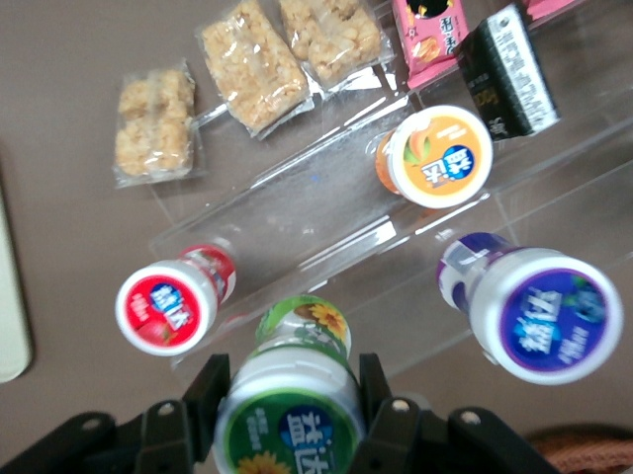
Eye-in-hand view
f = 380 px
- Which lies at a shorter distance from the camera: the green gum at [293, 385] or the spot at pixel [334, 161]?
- The green gum at [293, 385] is nearer the lens.
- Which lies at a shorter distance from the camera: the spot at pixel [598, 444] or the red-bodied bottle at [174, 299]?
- The red-bodied bottle at [174, 299] is nearer the lens.
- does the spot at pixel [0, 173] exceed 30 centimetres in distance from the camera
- Yes.
